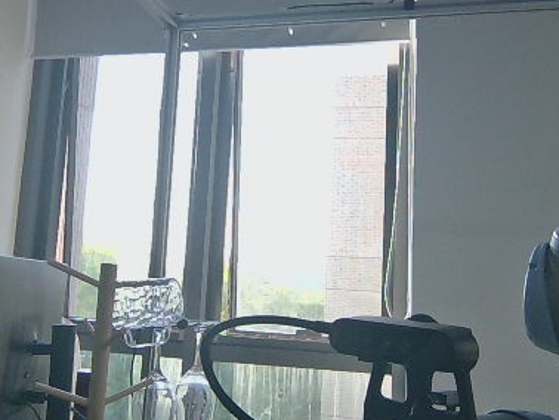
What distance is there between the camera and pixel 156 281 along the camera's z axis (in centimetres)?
108.0

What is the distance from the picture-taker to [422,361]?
377 mm

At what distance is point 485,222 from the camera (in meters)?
2.453

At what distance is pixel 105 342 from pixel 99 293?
7.0 cm

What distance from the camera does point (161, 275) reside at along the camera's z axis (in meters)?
1.503

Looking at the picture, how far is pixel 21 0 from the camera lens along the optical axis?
3.050 m

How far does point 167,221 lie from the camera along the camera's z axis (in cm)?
154.2

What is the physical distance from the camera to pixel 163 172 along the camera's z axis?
5.044 feet

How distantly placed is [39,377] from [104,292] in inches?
16.03

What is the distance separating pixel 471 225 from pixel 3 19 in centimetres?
212.6

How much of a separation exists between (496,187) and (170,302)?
166.8 centimetres

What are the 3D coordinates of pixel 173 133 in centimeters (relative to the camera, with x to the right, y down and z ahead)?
(-24.2, -17.4, 156.3)

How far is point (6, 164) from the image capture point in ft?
9.814

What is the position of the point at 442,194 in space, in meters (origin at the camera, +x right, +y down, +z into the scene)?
(0.588, -0.057, 2.497)

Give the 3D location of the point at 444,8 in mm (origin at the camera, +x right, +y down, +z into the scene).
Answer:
(342, -420, 1425)

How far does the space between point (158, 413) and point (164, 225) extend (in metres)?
0.405

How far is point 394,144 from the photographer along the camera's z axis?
290.7 centimetres
